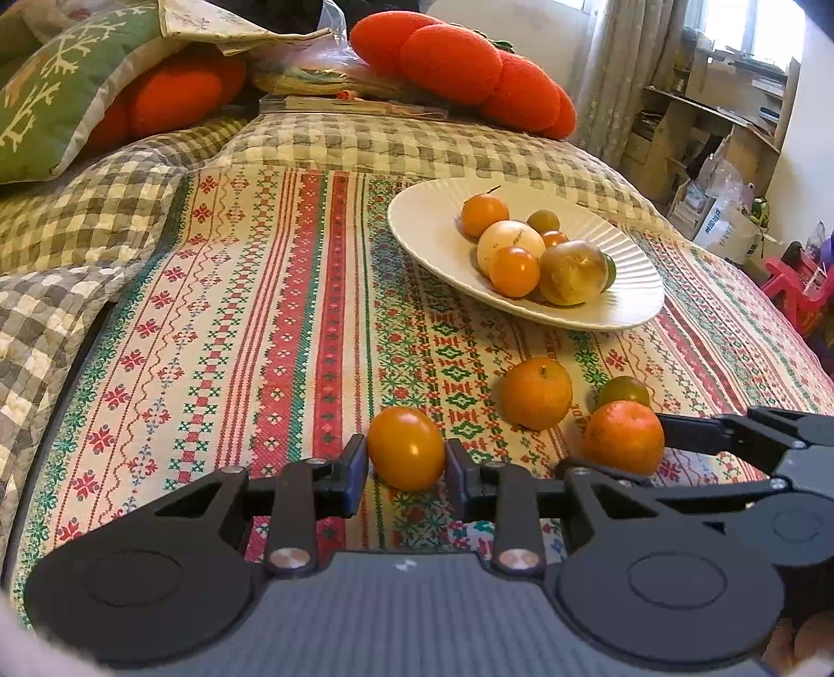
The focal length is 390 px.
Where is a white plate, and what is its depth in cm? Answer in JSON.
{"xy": [432, 224], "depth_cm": 28.5}
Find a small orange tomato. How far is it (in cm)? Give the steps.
Location: (406, 454)
Edges: (406, 406), (406, 491)
Apparent size = 491 - 406 = 85 px
Real size ≈ 3.3 cm
Distance from the camera = focal length * real size / apparent size = 390 * 3.3 / 85 = 15.1 cm
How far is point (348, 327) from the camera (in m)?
0.235
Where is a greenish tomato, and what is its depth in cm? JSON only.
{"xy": [624, 390], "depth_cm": 19.0}
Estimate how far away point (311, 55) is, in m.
0.454
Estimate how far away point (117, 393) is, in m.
0.177
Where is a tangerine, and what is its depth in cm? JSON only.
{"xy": [537, 393], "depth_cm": 18.0}
